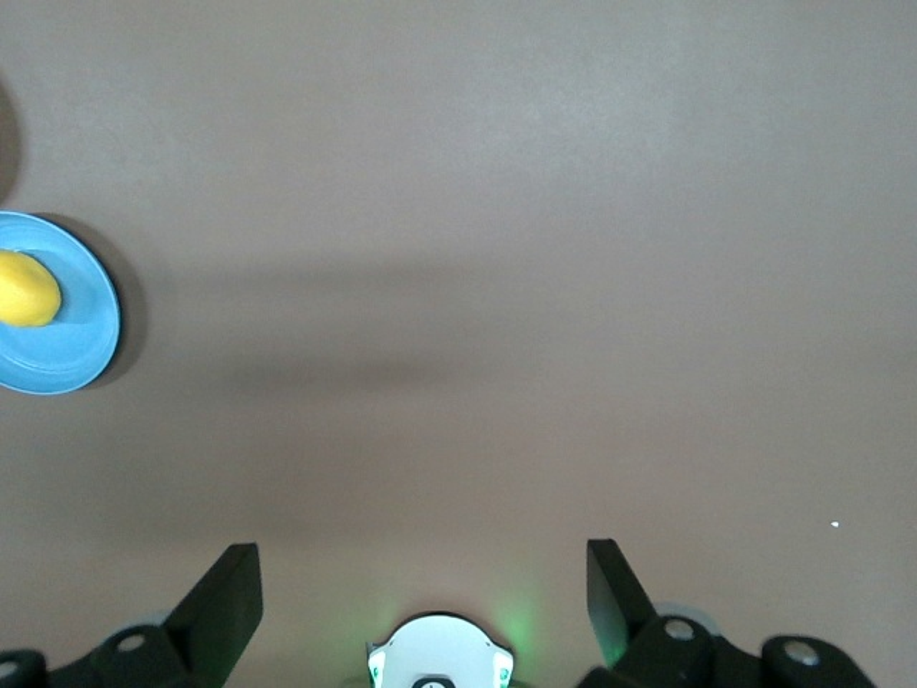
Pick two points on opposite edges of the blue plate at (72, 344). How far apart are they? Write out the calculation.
Real size ≈ 18.3 cm
Opposite edges: (60, 228), (60, 393)
Size in the image = 393 - 228 = 165 px
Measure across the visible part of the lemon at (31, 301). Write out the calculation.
Real size ≈ 7.0 cm
Opposite edges: (31, 257), (31, 326)
Size in the image = 326 - 257 = 69 px
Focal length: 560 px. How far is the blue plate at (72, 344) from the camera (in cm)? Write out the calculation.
Distance = focal length · real size / size in the image = 560 · 18.3 / 165 = 62.1 cm
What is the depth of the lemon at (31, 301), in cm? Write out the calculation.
Distance = focal length · real size / size in the image = 560 · 7.0 / 69 = 56.8 cm
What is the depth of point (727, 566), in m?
0.677
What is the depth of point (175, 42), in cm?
52.7
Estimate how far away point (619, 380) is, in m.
0.611
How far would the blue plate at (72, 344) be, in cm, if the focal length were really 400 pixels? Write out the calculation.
Distance = focal length · real size / size in the image = 400 · 18.3 / 165 = 44.4 cm
